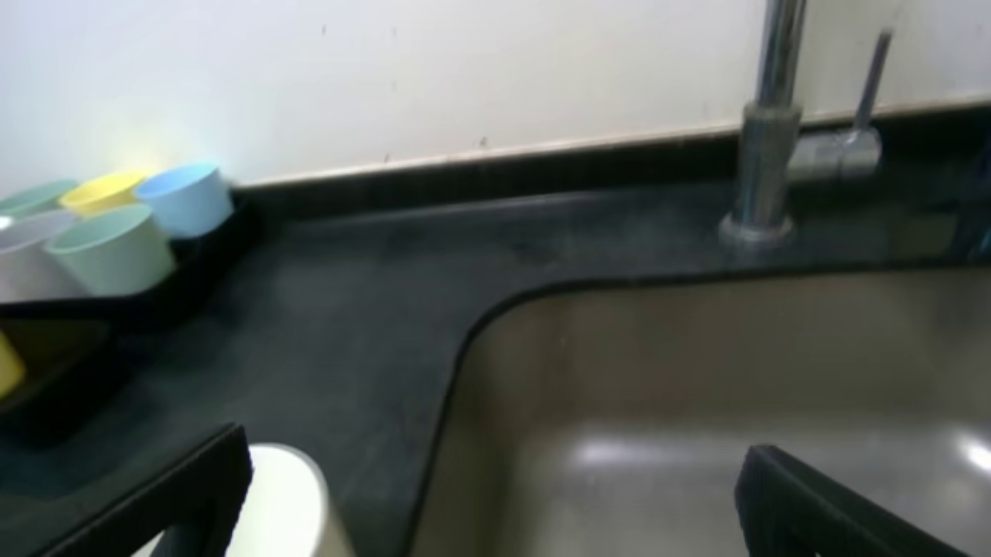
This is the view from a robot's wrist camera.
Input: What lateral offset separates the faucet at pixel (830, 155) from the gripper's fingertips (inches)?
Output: Approximately 8.4 in to the right.
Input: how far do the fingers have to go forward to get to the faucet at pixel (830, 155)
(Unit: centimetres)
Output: Approx. 28.8 cm.
